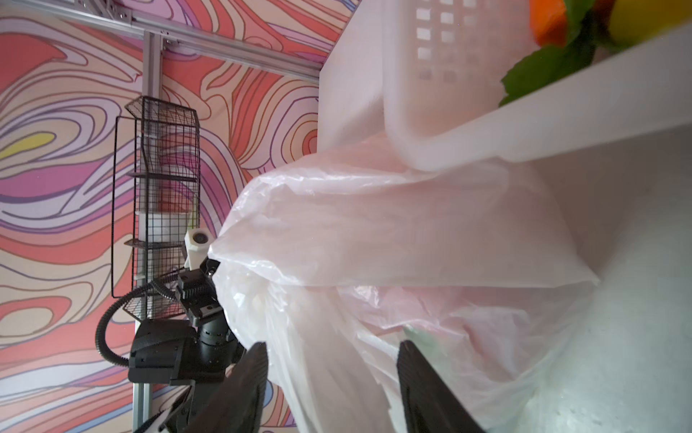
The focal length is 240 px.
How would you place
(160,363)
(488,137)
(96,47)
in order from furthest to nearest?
(96,47) → (160,363) → (488,137)

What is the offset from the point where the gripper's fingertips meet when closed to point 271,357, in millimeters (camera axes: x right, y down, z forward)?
(-30, 18, 31)

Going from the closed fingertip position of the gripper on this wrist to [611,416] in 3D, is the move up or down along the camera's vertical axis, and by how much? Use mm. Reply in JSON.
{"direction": "down", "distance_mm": 44}

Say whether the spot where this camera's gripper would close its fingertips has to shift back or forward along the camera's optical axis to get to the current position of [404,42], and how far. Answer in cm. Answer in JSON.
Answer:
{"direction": "forward", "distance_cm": 3.1}

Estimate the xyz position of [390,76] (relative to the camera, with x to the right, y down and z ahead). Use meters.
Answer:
(0.032, -0.071, 0.131)

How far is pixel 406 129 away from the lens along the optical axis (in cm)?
11.9

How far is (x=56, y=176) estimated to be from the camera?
1.615 ft

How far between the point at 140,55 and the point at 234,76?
0.19 metres

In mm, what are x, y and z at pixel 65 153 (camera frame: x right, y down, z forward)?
(-548, -122, 497)

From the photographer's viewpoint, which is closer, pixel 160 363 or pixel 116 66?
pixel 160 363

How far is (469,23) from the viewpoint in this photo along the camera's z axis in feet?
0.43

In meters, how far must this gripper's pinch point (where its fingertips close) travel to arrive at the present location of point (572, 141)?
0.10

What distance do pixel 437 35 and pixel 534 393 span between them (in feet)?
0.69

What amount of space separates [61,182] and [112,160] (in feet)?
0.32

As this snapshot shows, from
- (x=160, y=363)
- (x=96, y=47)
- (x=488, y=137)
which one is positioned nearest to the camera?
(x=488, y=137)

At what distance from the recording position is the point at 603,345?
0.412 feet

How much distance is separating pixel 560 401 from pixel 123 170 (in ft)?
2.40

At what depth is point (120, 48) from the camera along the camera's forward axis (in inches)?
20.71

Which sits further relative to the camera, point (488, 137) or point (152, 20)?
point (152, 20)

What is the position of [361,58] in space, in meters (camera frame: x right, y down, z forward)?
(0.048, -0.244, 0.400)

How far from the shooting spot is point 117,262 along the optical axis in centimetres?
52.9

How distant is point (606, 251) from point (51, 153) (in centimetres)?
81.0

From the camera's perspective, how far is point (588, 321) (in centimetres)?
13.1

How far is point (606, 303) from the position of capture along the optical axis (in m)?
0.12

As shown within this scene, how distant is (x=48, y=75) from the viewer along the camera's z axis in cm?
48.6

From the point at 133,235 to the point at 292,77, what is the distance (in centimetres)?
51.9

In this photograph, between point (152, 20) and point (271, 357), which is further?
point (152, 20)
